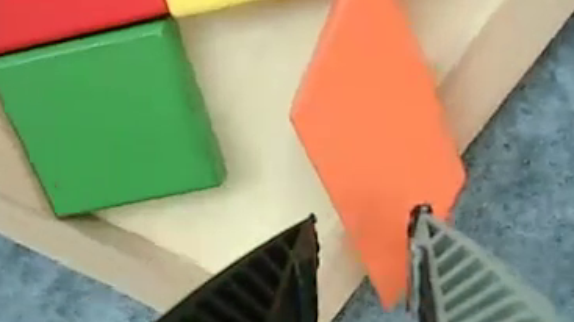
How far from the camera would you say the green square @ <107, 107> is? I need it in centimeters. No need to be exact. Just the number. 14
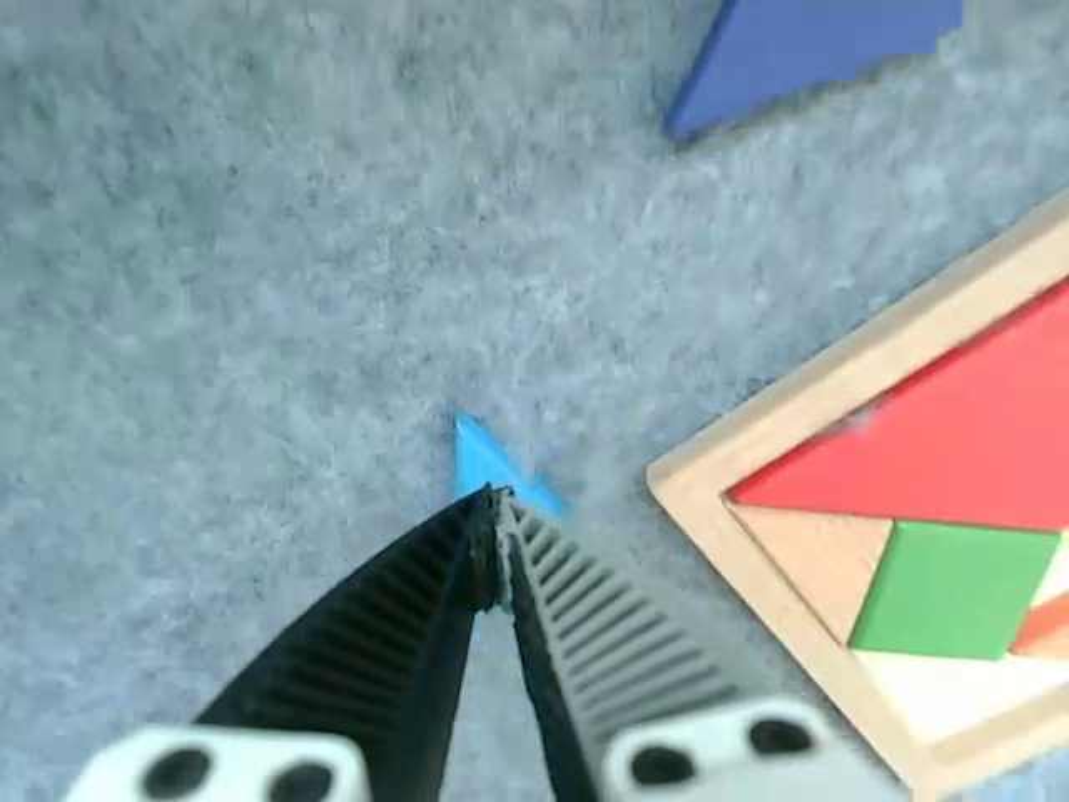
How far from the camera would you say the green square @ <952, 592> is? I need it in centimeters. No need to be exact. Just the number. 16
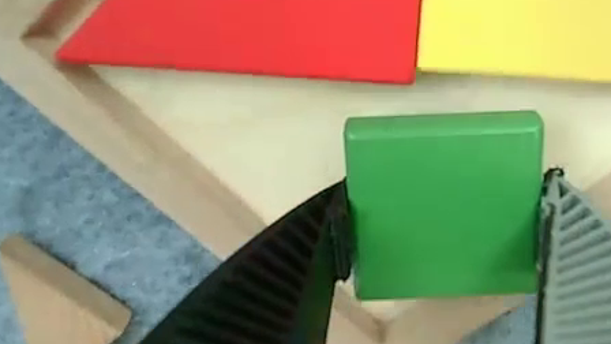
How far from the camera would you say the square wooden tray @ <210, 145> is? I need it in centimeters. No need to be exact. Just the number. 13
